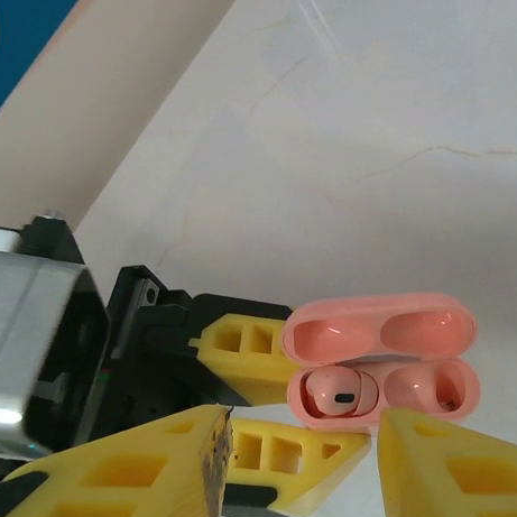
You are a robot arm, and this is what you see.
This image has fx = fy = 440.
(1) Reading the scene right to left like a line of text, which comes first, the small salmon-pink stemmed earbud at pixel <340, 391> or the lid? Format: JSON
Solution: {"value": "the lid"}
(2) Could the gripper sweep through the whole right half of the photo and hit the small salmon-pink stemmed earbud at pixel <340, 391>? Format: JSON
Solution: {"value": "yes"}
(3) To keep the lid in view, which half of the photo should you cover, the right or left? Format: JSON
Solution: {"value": "left"}
